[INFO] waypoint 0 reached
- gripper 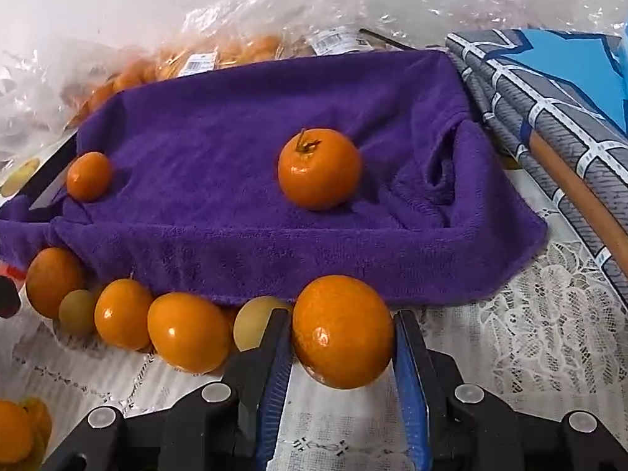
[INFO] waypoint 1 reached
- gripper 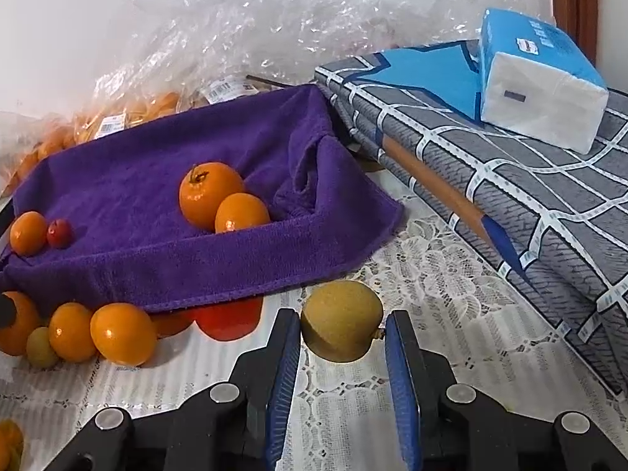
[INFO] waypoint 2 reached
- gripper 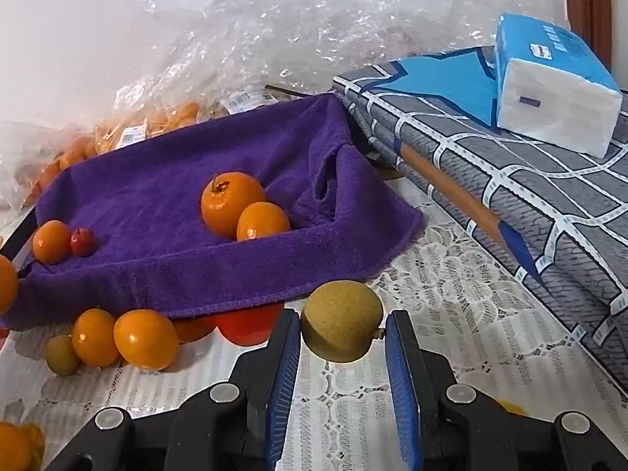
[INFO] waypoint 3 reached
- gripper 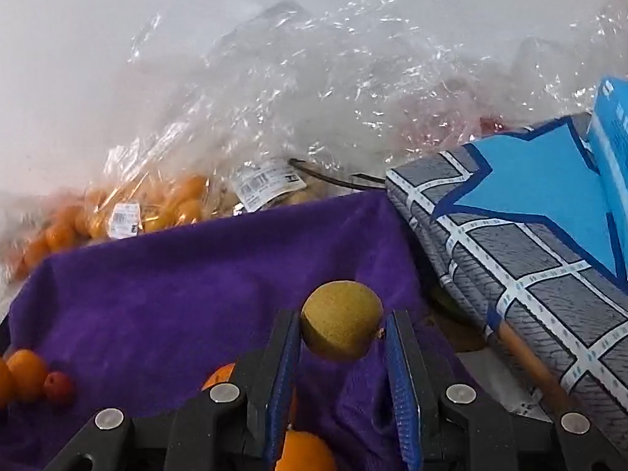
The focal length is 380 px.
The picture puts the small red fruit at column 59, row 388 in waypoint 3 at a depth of 0.178 m.
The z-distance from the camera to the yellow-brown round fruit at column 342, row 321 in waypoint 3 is 0.112 m.
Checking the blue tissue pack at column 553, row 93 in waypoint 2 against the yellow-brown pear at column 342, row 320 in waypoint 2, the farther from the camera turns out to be the blue tissue pack.
